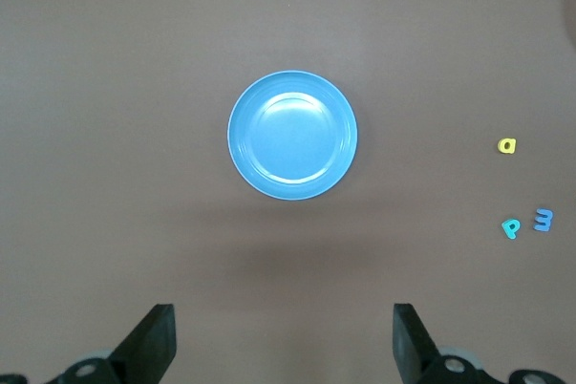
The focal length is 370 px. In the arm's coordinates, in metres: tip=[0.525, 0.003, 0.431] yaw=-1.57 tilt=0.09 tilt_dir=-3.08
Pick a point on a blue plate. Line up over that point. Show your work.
Blue plate: pixel (291, 132)
Spot straight below the gripper: (300, 164)
Gap right in the image: about -0.012 m
Gap up in the image: about 0.050 m
Image right, in the arm's axes = (cos(yaw), sin(yaw)) = (cos(-1.57), sin(-1.57)) = (0.001, -1.000)
Image up, in the arm's axes = (-sin(yaw), cos(yaw)) = (1.000, 0.001)
Move = gap right * image right + gap up * image up = -0.012 * (0.001, -1.000) + 0.050 * (1.000, 0.001) = (0.050, 0.012) m
Target = tip + move = (0.525, 0.003) + (0.050, 0.012) = (0.575, 0.015) m
Distance to move = sqrt(0.050^2 + 0.012^2) = 0.051 m
Lined up already (within 0.02 m)? 0.051 >= 0.02, so no
